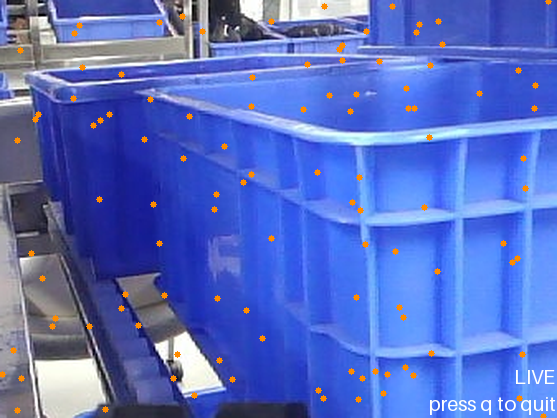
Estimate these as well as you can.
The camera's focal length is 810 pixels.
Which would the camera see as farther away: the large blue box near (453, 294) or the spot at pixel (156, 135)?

The spot at pixel (156, 135).

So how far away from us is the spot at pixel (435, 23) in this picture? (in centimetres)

108.8 cm.

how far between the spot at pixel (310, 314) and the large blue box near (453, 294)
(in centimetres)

5.4 cm.

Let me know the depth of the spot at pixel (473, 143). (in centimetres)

27.0 cm.

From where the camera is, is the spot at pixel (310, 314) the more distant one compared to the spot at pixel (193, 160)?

No.

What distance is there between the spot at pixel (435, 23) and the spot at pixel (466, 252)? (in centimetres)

85.7 cm.

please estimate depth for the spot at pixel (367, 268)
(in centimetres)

26.9 cm.

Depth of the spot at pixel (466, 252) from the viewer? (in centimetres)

28.0 cm.

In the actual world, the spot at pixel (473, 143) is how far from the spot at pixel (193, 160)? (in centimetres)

21.1 cm.

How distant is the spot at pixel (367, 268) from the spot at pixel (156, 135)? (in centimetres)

34.7 cm.

